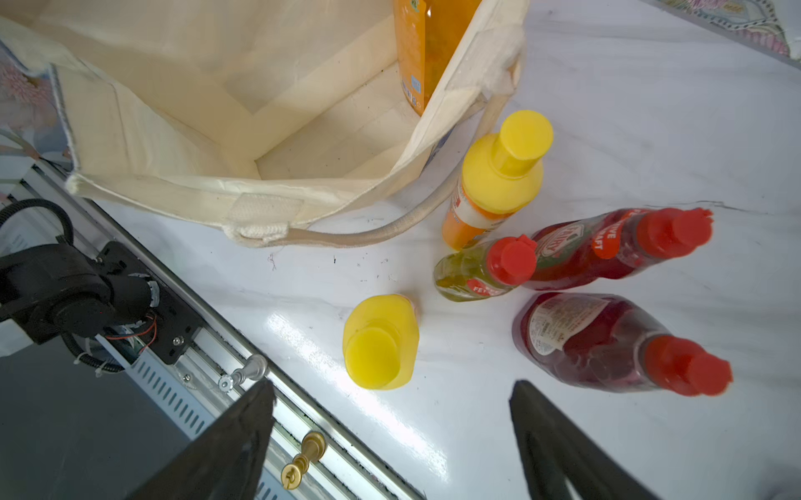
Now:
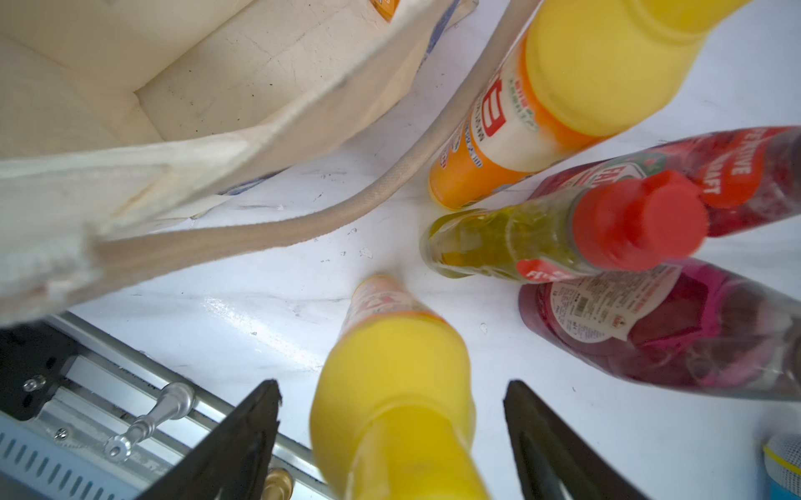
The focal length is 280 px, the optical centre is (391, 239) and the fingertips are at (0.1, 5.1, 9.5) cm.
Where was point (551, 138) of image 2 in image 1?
[480, 213]
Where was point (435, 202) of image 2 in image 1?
[445, 245]
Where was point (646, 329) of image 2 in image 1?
[573, 342]
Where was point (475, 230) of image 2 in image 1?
[449, 262]
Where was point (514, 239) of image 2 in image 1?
[465, 268]
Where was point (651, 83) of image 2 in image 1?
[511, 194]
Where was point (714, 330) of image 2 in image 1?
[608, 342]
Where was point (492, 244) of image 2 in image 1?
[455, 271]
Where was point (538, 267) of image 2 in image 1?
[478, 284]
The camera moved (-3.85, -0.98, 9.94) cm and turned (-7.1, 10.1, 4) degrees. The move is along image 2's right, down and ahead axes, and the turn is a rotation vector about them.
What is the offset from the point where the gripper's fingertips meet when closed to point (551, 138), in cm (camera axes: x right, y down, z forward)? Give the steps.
In image 1: (480, 213)
Lens distortion: small
With the camera's turn undone = (480, 213) rotated by (7.1, -10.1, -4) degrees = (426, 175)
Disparity in x = 426 - 551 = -125 px
Pixels from centre = 426 - 391 = 35 px
Depth = (focal length * move right - pixels from centre * move ahead) / disparity = (280 * (-3.85) - 35 * 9.94) / (-125) = (-1078 - 347.9) / (-125) = -1425.9 / (-125) = 11.4 cm
Right of the camera ~ 6.6 cm
Down from the camera ~ -3.8 cm
From the fingertips = (right, down, depth) - fingertips = (6.6, -3.8, 11.4) - (0.1, 5.1, 9.5) = (6.5, -8.9, 1.9) cm
Between the fingers? no
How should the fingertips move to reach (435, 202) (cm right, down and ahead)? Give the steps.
In image 1: (445, 245)
Lens distortion: small
With the camera's turn undone = (445, 245) rotated by (7.1, -10.1, -4) degrees = (394, 208)
Disparity in x = 394 - 435 = -41 px
Pixels from centre = 394 - 391 = 3 px
Depth = (focal length * move right - pixels from centre * move ahead) / disparity = (280 * (-3.85) - 3 * 9.94) / (-41) = (-1078 - 29.82) / (-41) = -1107.82 / (-41) = 27.0 cm
Right of the camera ~ 4.3 cm
Down from the camera ~ -3.4 cm
From the fingertips = (right, down, depth) - fingertips = (4.3, -3.4, 27.0) - (0.1, 5.1, 9.5) = (4.2, -8.5, 17.5) cm
Between the fingers? no
